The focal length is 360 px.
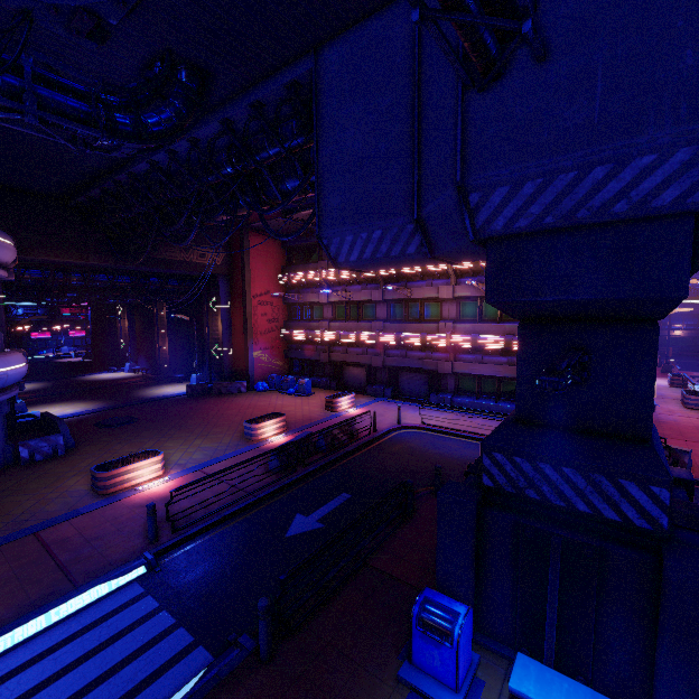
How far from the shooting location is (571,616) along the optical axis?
5705mm

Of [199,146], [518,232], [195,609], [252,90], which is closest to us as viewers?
[518,232]

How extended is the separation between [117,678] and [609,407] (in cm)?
963

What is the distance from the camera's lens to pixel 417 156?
753 cm

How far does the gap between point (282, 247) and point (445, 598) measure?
1121 inches

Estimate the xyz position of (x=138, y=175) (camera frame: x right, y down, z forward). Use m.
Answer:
(-9.48, -7.83, 16.09)

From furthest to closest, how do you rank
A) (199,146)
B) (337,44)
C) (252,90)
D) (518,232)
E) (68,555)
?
(199,146) → (252,90) → (68,555) → (337,44) → (518,232)

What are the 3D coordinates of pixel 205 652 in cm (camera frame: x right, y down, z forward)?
(-270, 568, 675)

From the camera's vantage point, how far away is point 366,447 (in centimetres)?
1687

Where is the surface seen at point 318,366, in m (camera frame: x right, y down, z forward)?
(-2.58, 1.45, 30.18)

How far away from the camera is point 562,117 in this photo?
15.9 ft

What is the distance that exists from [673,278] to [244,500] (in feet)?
39.7

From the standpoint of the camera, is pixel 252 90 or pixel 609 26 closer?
pixel 609 26

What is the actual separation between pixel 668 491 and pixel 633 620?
1.98 metres

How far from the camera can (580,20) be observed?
463 centimetres

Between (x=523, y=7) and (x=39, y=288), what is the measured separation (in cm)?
2757

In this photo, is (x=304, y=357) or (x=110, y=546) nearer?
(x=110, y=546)

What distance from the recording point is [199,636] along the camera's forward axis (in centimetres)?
708

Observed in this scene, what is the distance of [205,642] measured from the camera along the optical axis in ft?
22.8

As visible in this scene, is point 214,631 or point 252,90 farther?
point 252,90

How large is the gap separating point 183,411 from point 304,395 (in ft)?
26.5

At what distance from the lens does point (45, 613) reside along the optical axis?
24.5ft

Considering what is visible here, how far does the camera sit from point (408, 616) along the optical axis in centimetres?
725
